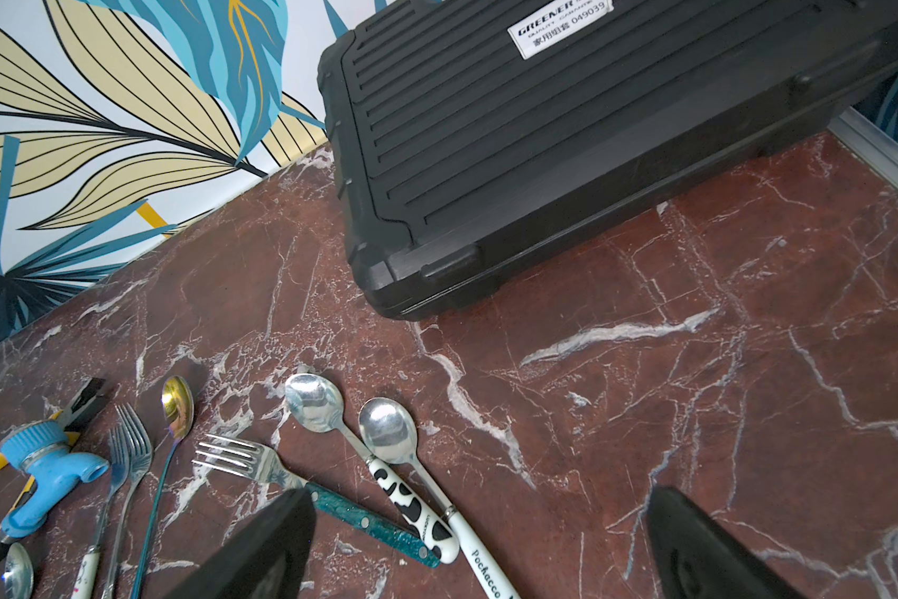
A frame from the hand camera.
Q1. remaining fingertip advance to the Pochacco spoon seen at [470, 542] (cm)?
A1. 6.9

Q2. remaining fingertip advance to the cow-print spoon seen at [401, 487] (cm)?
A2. 10.0

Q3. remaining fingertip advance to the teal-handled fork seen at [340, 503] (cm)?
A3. 10.3

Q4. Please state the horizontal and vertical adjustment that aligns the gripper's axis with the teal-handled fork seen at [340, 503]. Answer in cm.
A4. left 9.9, down 14.5

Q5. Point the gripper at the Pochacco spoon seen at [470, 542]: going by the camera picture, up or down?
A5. down

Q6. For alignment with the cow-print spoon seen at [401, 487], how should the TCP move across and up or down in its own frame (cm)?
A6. left 5.3, down 12.4

